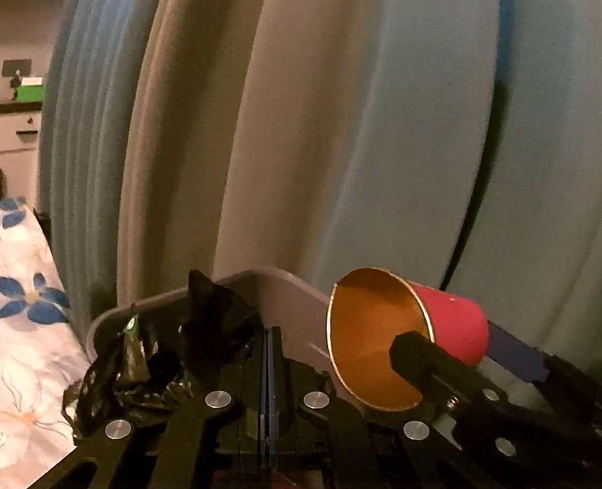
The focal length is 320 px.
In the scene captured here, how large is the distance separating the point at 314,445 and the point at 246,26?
39.6cm

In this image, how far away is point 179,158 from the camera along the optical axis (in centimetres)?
35.3

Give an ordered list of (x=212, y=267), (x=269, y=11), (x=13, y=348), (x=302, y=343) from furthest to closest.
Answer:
(x=212, y=267), (x=302, y=343), (x=269, y=11), (x=13, y=348)

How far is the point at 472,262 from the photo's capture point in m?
0.249

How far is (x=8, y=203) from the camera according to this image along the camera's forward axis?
326 millimetres

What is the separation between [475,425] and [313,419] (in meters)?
0.051

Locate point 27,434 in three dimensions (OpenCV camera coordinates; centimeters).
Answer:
(-17.6, 12.5, 12.1)

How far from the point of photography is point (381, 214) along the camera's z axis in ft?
0.941

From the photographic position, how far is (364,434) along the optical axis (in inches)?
2.53

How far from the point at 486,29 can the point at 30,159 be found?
4.474 ft

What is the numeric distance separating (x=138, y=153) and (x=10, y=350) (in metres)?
0.257

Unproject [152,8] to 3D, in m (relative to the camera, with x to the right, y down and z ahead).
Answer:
(-0.198, -0.341, 0.323)

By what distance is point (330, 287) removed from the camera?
33.6 centimetres

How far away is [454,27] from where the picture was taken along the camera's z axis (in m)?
0.205

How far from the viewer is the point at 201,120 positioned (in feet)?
1.132

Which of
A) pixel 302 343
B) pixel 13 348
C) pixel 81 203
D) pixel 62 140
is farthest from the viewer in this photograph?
pixel 62 140

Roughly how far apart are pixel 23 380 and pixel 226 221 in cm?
27.2

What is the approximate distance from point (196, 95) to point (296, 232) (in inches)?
7.80

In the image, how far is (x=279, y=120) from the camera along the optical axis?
30.6 cm

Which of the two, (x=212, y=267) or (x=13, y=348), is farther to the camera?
(x=212, y=267)

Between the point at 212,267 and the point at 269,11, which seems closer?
the point at 269,11

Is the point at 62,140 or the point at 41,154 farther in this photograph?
the point at 41,154

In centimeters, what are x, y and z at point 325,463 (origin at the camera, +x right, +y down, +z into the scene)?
(0.7, 5.1, 6.3)
